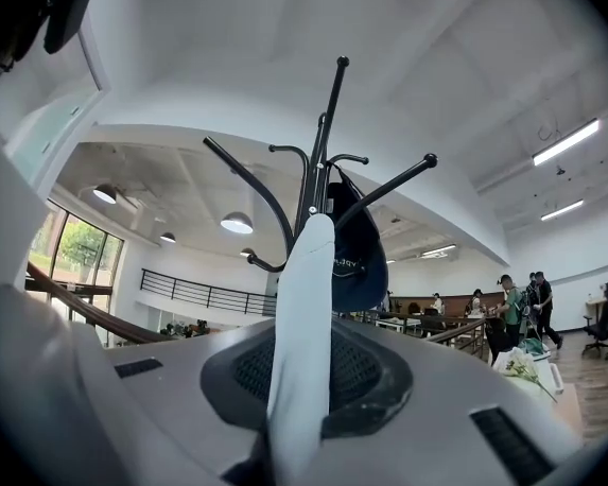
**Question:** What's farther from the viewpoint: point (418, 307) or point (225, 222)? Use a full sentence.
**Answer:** For point (418, 307) versus point (225, 222), the deeper object is point (418, 307).

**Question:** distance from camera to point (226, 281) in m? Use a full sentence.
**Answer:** From the lens, point (226, 281) is about 5.41 m away.

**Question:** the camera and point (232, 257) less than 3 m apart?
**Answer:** no

